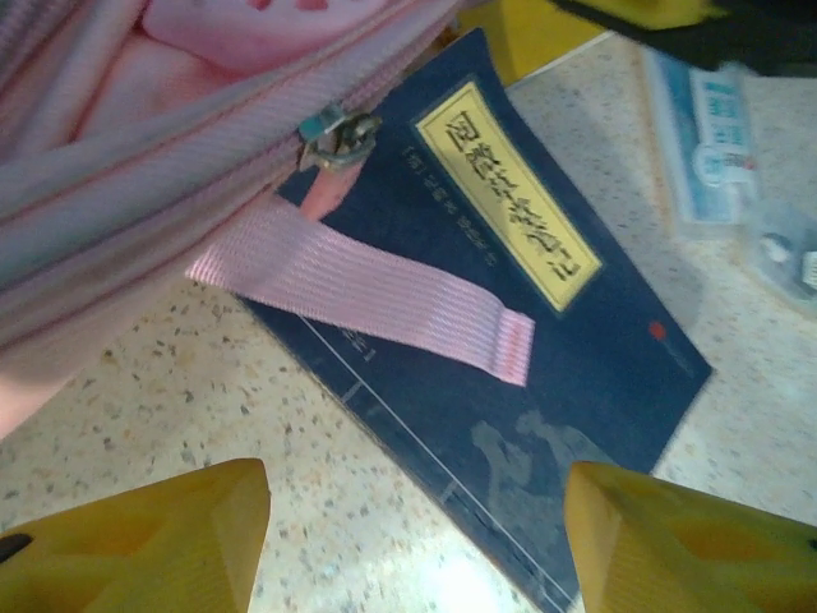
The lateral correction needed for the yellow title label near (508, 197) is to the right.
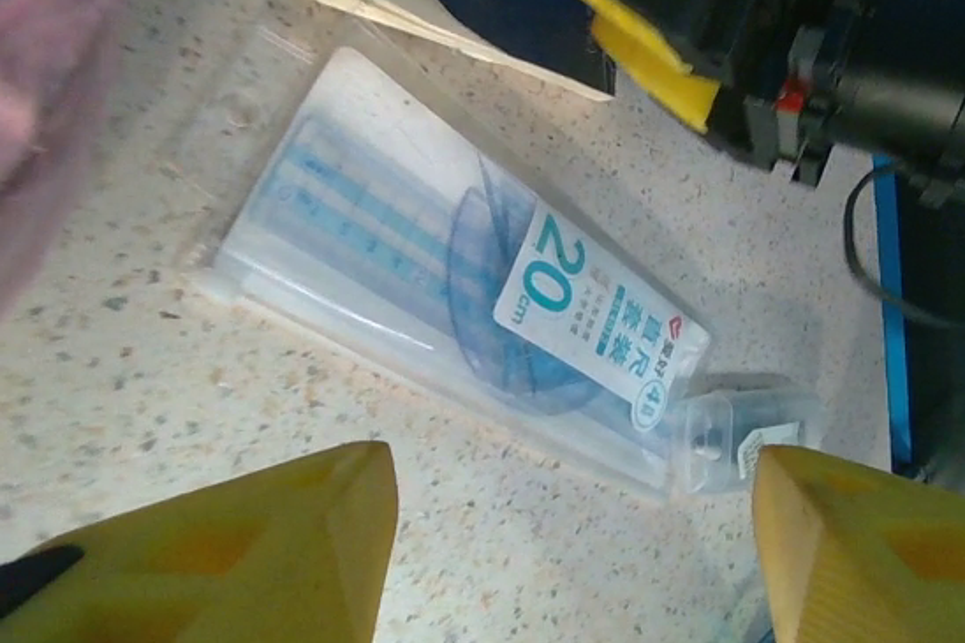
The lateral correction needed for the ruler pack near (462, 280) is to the left.
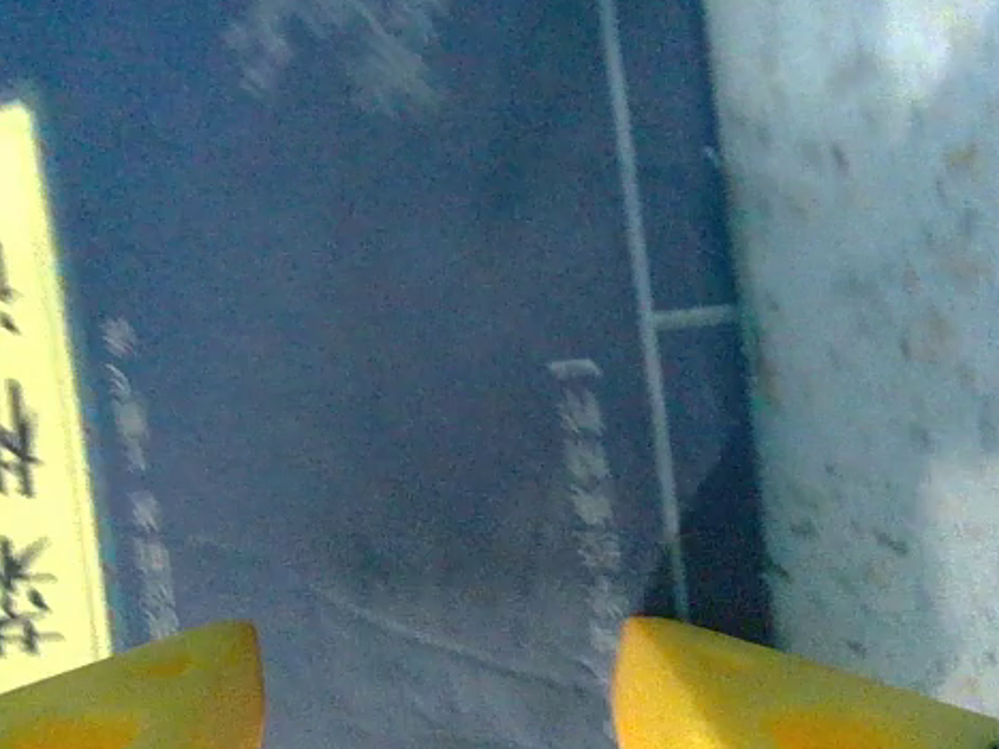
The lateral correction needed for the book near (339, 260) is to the left.
